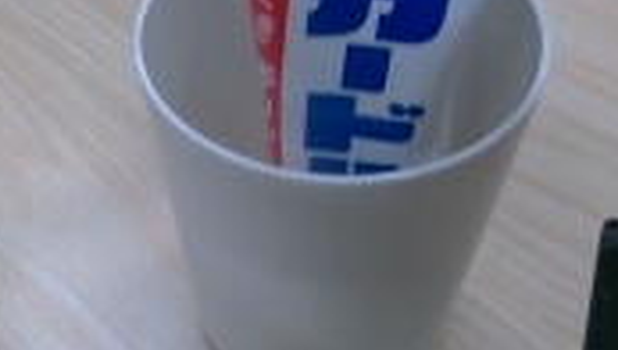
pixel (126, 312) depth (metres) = 0.22
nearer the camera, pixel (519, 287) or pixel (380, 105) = pixel (380, 105)
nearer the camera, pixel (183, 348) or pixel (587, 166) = pixel (183, 348)
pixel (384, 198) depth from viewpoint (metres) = 0.13
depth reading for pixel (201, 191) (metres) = 0.14
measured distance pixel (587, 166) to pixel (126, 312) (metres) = 0.15
